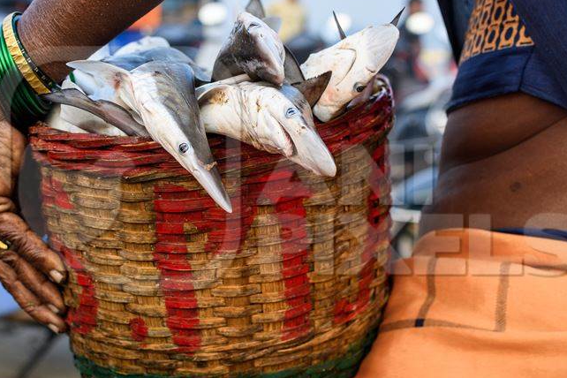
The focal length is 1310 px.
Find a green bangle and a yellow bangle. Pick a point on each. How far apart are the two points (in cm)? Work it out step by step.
Green bangle: at (14, 76), depth ≈ 96.7 cm
Yellow bangle: at (21, 57), depth ≈ 96.3 cm
Difference in the image plane ≈ 1.4 cm
Depth difference = 96.7 − 96.3 = 0.4 cm
Total distance = √(difference in the image plane² + depth difference²) = √(1.4² + 0.4²) = 1.5 cm
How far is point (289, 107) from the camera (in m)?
0.886
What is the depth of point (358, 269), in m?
1.011
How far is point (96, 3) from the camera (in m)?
0.943
